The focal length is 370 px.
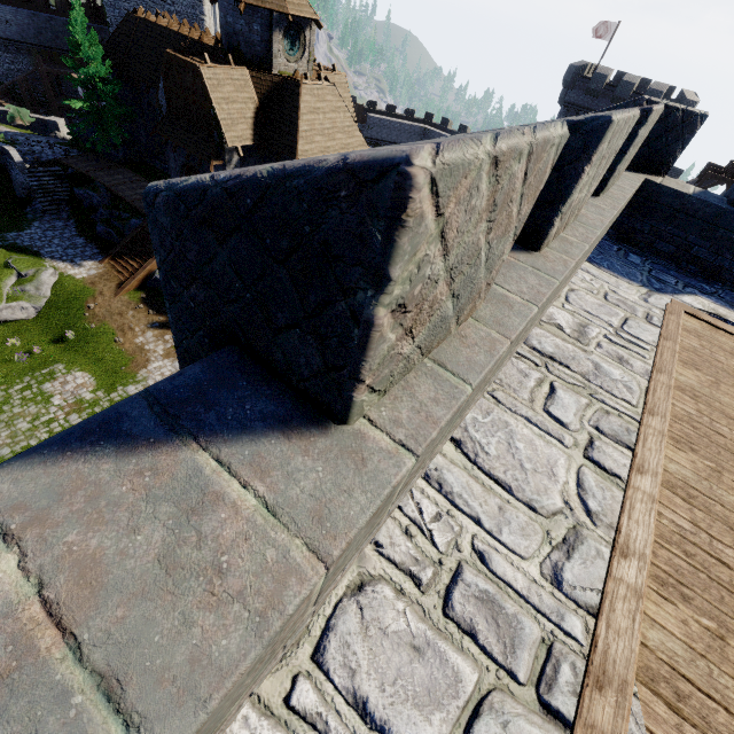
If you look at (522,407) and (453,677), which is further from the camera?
(522,407)

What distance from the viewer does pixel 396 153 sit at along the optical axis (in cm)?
81

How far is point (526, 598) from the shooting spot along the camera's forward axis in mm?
2123

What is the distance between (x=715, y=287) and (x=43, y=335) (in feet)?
93.4

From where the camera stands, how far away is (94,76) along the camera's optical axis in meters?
26.1

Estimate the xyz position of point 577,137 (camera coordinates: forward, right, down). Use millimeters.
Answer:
(2531, 1452, -1586)

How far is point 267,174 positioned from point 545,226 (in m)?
2.58

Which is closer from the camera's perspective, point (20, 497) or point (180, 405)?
point (20, 497)

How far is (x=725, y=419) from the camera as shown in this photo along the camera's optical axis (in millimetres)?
3686

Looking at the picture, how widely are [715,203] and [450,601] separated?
7547 mm

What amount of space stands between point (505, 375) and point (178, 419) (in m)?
2.93

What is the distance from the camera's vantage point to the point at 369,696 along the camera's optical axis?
5.54 ft

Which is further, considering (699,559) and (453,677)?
(699,559)

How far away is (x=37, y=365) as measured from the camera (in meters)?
19.9

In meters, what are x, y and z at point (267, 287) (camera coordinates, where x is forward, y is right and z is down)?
(1.29, -0.35, -0.28)

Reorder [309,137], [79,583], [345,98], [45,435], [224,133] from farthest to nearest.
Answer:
[345,98] → [309,137] → [224,133] → [45,435] → [79,583]

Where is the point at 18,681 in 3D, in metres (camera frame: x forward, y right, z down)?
(0.81, -0.77, 0.70)

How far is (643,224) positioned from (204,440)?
26.7 ft

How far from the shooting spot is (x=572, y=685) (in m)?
1.87

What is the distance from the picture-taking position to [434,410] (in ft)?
5.29

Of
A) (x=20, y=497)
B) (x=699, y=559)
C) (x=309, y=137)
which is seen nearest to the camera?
(x=20, y=497)

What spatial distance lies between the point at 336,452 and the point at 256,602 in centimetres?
53

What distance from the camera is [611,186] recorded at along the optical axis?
17.0 feet
